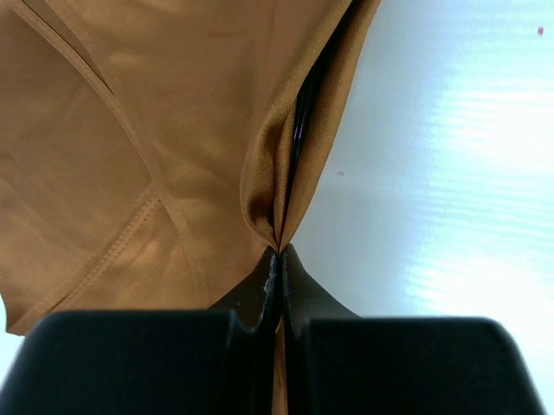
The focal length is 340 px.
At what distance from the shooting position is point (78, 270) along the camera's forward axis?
0.222 meters

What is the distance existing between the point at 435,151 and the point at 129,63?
0.168 meters

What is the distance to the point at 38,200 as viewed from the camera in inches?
8.96

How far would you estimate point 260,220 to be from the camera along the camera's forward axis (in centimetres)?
15.4

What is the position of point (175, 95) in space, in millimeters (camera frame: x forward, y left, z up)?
(185, 58, 62)

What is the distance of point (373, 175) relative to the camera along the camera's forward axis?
15.8 cm

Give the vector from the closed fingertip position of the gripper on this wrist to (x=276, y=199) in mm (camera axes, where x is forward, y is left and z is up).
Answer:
(3, 1, 23)

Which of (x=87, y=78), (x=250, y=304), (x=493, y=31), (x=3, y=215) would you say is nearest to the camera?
(x=250, y=304)

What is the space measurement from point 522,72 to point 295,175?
0.334 feet

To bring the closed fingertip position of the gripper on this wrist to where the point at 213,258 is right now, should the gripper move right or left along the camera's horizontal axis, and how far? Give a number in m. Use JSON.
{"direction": "left", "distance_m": 0.036}

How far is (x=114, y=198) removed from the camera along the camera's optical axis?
20.9cm

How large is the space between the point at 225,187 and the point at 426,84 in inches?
4.26

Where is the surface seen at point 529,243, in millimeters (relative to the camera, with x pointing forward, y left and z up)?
(141, -104, -15)

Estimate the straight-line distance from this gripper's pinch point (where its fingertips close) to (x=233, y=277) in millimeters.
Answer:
46

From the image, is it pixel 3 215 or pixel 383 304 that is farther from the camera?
pixel 3 215

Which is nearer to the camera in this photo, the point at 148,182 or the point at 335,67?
the point at 335,67

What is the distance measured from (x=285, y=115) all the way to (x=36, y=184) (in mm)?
185

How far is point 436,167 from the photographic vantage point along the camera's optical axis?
150mm

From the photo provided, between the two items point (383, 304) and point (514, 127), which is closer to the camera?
point (514, 127)

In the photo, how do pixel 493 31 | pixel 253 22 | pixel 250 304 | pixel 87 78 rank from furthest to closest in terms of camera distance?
pixel 87 78
pixel 253 22
pixel 493 31
pixel 250 304

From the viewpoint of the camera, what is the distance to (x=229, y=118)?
0.176 meters

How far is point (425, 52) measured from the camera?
14.7 cm

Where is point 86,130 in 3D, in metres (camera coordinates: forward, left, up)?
(0.209, 0.121, 0.049)

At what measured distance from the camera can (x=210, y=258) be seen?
0.189m

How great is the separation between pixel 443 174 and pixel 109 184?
0.188 m

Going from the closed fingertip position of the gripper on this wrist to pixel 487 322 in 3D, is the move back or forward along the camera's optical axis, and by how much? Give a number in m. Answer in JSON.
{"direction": "back", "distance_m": 0.115}

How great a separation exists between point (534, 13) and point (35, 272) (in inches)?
12.50
